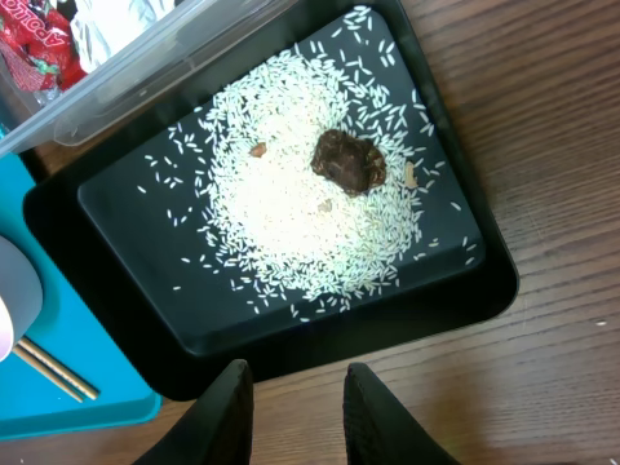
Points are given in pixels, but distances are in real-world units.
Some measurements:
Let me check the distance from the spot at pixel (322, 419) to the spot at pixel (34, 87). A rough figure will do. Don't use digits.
thirty-one centimetres
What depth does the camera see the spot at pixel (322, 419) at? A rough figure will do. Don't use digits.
thirty-five centimetres
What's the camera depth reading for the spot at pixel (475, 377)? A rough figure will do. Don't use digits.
thirty centimetres
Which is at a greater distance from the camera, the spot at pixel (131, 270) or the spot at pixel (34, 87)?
the spot at pixel (131, 270)
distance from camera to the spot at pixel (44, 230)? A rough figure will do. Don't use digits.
twenty-eight centimetres
